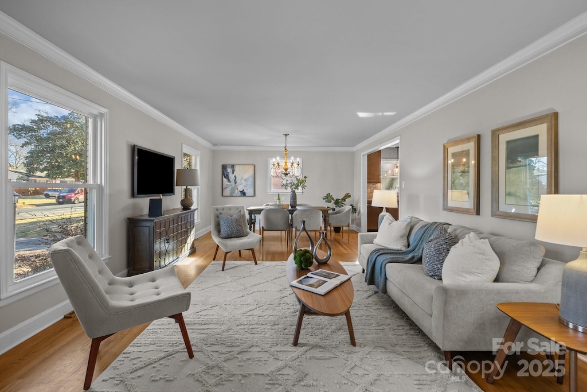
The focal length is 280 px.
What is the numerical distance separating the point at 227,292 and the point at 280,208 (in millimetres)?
2623

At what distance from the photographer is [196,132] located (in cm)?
597

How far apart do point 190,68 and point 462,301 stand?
3.09 metres

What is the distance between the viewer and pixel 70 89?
2693mm

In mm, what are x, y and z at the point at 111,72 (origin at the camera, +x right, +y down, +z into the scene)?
(-1920, -1300, 2908)

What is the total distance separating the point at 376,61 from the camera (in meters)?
2.58

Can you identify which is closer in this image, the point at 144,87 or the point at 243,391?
the point at 243,391

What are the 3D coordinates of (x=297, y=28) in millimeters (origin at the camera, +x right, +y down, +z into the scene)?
(32, -1254, 2064)

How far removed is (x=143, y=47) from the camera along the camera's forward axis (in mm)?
2361

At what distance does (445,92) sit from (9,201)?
4.42 metres

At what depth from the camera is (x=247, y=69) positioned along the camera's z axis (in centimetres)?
278

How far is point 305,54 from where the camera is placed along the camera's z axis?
8.09 ft

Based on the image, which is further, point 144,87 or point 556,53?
point 144,87

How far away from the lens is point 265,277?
3732 mm

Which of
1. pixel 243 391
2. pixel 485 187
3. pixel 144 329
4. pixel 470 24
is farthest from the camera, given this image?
pixel 485 187

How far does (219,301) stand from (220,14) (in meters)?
2.63

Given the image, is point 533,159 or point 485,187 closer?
point 533,159

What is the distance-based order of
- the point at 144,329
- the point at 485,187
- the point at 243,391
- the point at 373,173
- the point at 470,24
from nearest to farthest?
the point at 243,391 < the point at 470,24 < the point at 144,329 < the point at 485,187 < the point at 373,173

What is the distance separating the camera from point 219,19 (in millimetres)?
1959

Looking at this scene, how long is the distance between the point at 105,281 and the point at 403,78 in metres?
3.39

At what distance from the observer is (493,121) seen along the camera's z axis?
9.16 ft

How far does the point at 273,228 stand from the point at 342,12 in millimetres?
4013

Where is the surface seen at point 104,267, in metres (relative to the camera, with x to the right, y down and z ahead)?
(-1.56, 0.59, 2.28)
